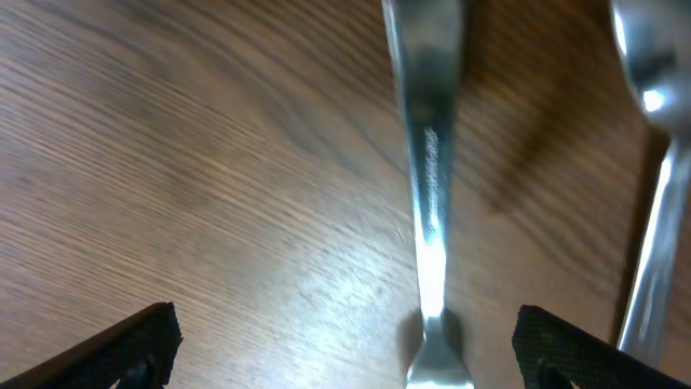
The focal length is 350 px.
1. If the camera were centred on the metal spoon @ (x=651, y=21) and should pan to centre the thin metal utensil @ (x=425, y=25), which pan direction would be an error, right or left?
right
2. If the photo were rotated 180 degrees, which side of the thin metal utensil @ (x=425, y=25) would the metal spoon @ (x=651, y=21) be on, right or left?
left
